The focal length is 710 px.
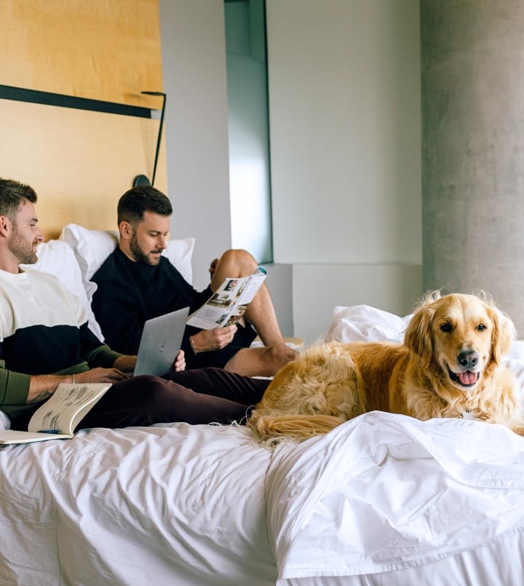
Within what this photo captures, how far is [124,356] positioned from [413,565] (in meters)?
1.44

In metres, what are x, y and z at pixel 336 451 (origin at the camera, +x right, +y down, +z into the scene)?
(0.16, 0.35, 1.56)

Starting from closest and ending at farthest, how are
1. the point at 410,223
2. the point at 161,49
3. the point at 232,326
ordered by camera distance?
the point at 232,326 < the point at 161,49 < the point at 410,223

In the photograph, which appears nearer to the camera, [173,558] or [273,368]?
[173,558]

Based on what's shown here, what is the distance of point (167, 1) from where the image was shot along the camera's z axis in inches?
159

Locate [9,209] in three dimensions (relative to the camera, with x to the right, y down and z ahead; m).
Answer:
(-0.85, -0.28, 2.37)

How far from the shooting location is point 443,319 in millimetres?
1893

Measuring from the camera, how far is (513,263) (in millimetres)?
4102

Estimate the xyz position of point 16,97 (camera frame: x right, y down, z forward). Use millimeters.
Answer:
(-1069, -849, 3074)

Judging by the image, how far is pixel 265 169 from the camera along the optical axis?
5.70 meters

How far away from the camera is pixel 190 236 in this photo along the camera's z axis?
4.29m

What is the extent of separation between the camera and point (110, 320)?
9.55 feet

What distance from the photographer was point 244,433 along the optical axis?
77.1 inches

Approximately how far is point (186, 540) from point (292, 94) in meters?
4.48

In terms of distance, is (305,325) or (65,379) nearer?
(65,379)

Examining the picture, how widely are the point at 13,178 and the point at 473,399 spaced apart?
7.09 feet

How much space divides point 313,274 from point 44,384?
11.7 ft

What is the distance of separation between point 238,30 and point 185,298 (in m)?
2.94

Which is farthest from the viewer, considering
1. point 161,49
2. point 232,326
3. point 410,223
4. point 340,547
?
point 410,223

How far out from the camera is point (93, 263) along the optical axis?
3.02 m

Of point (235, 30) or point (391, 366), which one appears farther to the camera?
point (235, 30)

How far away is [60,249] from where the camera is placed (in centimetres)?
288

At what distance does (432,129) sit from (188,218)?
5.20ft
